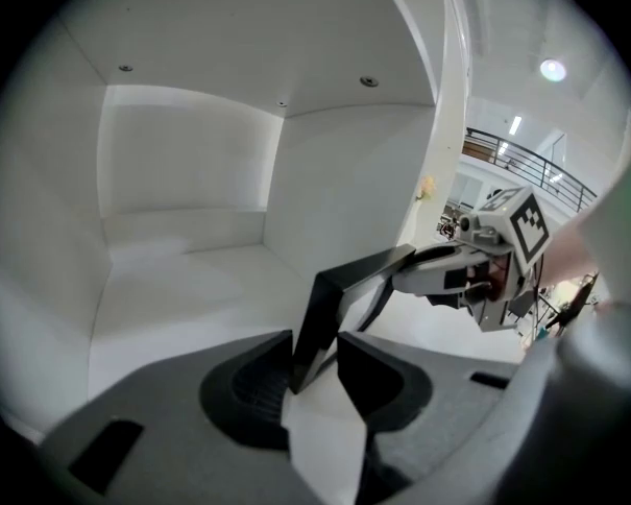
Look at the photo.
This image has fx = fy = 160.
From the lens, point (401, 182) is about 4.7in away.
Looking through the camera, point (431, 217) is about 24.7in away.
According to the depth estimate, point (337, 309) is 2.9in from the camera.
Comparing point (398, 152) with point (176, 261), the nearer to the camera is point (398, 152).
